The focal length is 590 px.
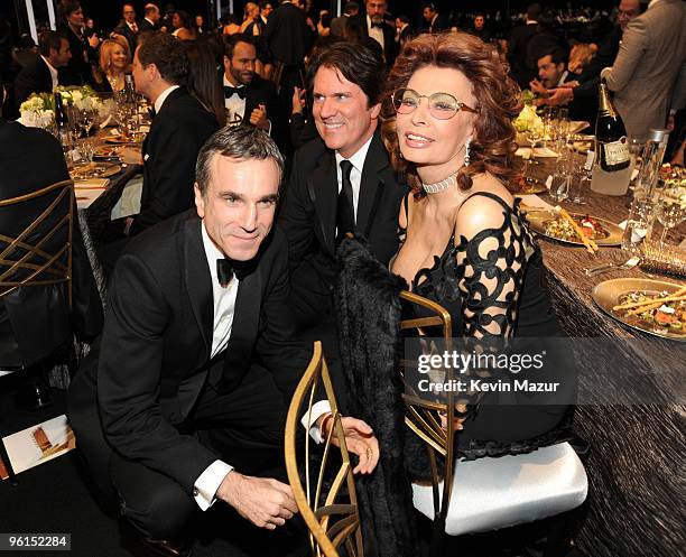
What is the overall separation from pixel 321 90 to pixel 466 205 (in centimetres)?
112

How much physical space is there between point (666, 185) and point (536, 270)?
3.10 ft

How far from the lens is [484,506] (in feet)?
5.03

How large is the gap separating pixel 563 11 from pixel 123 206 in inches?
432

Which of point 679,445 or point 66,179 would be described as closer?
point 679,445

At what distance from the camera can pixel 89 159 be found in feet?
11.7

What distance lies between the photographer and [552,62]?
5.94 meters

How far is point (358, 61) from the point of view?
239cm

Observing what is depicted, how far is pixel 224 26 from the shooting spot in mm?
12469

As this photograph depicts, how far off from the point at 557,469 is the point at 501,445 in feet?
0.54

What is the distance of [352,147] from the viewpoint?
8.10 feet

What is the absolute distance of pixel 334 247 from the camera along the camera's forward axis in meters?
2.54

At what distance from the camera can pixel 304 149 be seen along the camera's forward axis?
269 cm

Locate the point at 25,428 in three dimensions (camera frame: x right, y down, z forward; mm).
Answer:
(-1449, 685, 2680)

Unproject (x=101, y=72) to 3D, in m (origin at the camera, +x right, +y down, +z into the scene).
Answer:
(-2.50, -2.13, 6.07)

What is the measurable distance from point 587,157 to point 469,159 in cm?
187

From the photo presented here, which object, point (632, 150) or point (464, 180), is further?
point (632, 150)

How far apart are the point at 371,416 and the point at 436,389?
0.28 m

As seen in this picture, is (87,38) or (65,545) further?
(87,38)

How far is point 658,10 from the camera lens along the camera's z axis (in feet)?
14.2

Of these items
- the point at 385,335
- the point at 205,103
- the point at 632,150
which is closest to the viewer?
the point at 385,335

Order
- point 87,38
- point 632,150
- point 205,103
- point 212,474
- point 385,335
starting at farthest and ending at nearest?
point 87,38 > point 205,103 > point 632,150 > point 212,474 > point 385,335

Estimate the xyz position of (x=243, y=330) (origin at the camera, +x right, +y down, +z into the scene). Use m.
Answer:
(-0.31, 0.16, 1.85)
